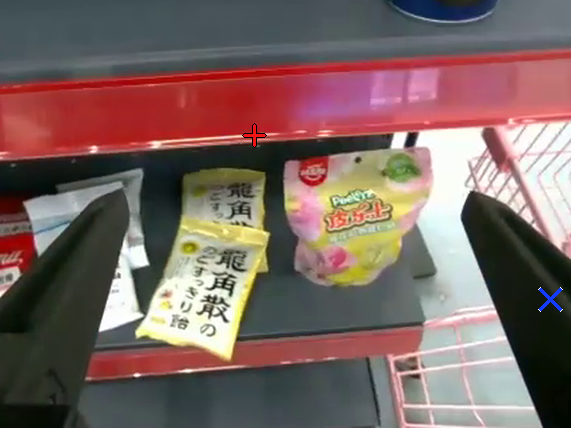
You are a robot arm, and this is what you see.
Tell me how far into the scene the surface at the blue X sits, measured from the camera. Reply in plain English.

The surface at the blue X sits about 9.0 cm away.

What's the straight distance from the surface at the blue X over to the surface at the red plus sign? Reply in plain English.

They're about 17.5 cm apart.

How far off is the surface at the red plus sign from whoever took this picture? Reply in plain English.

Maybe 23.8 cm.

